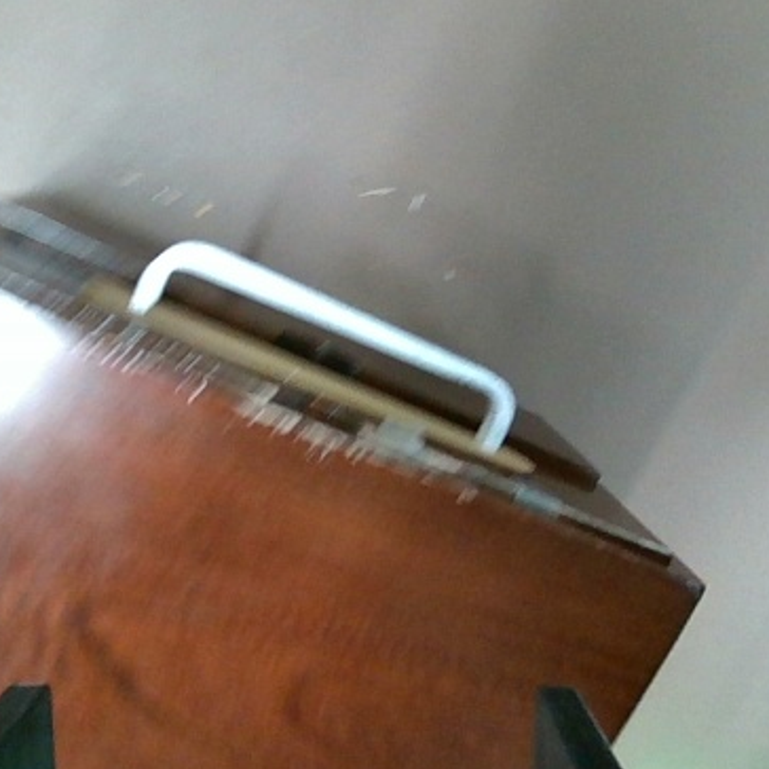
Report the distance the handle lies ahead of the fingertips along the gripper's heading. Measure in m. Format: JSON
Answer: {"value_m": 0.169}
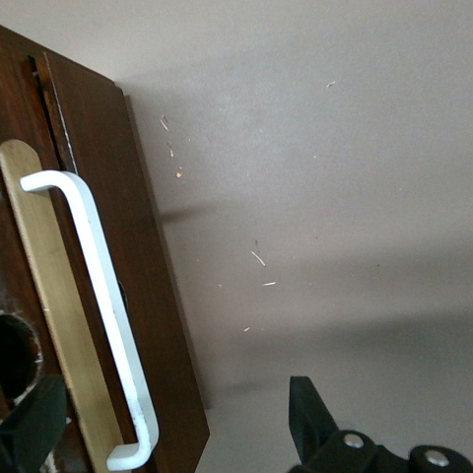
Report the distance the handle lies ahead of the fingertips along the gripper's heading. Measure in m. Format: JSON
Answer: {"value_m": 0.033}
